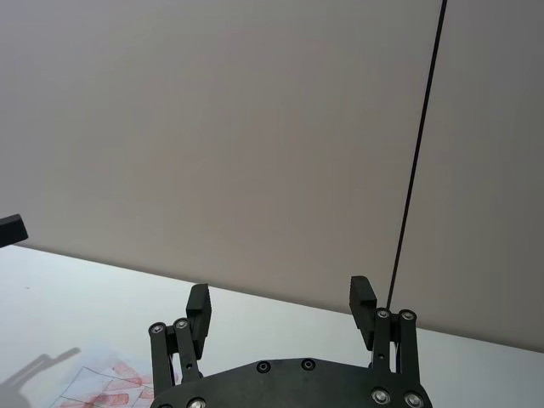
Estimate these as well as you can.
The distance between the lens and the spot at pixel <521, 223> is 39.3 cm.
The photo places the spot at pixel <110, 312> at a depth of 44.0 cm.
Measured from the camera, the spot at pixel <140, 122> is 49.6 cm away.
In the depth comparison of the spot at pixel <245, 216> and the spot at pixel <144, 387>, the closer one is the spot at pixel <144, 387>.
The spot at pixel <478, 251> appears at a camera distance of 41.4 cm.
